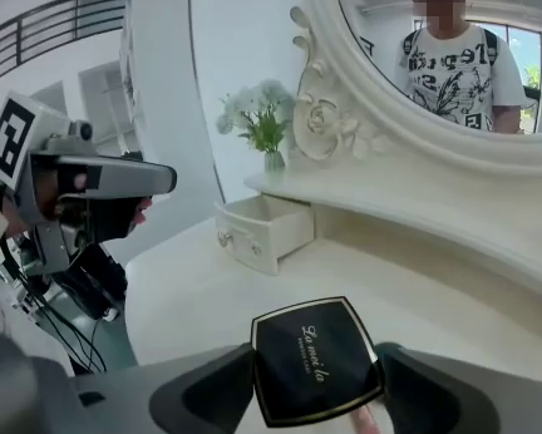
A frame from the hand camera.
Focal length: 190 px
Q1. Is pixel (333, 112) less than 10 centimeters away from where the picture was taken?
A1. No.

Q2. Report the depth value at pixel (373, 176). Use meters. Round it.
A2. 0.29 meters.

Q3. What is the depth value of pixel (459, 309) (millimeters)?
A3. 132 millimeters.

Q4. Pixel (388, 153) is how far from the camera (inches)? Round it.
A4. 10 inches.

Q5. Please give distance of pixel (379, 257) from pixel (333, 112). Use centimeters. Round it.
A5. 26 centimeters.

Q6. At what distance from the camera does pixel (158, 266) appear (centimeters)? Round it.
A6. 35 centimeters.

